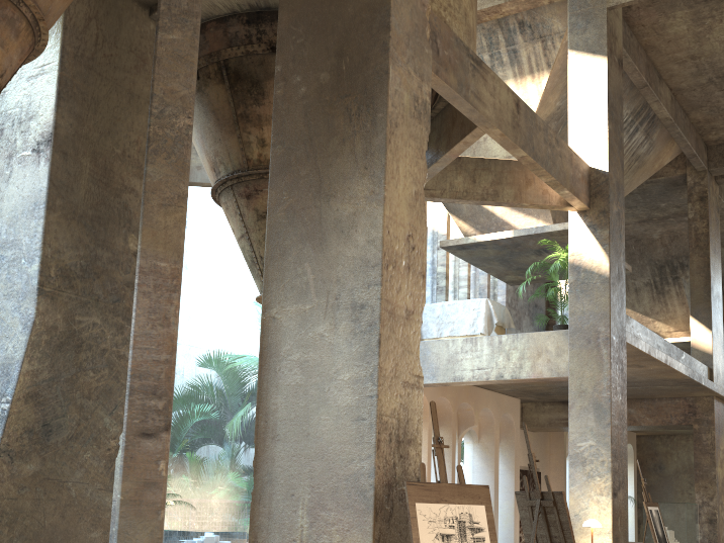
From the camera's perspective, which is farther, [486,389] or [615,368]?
[486,389]

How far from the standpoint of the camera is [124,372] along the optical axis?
888 cm

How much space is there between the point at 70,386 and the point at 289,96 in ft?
11.5

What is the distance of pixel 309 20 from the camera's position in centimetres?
724

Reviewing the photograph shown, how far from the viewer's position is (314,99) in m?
7.01

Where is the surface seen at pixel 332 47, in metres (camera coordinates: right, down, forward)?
(-0.23, -1.71, 7.04)

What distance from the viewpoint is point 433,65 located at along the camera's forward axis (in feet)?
30.2

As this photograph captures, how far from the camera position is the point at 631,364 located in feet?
48.5

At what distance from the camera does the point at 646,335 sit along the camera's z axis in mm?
14705

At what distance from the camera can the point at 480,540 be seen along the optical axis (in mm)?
5830

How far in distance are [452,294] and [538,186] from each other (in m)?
45.6

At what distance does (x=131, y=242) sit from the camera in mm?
9072

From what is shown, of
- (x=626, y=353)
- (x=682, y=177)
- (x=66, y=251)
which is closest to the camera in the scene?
(x=66, y=251)

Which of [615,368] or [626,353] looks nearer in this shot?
[615,368]

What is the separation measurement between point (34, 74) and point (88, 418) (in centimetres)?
334

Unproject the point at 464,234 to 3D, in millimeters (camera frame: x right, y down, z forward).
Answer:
(1952, -697, 16968)

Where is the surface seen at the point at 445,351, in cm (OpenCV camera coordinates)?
(134, 128, 1414)

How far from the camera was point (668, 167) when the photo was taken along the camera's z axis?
20026 mm

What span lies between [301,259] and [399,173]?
97 cm

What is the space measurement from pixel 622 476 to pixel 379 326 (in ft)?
24.2

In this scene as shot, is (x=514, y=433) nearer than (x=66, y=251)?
No

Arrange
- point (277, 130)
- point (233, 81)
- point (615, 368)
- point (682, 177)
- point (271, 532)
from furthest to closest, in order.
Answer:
point (682, 177), point (615, 368), point (233, 81), point (277, 130), point (271, 532)

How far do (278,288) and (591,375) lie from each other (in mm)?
6860
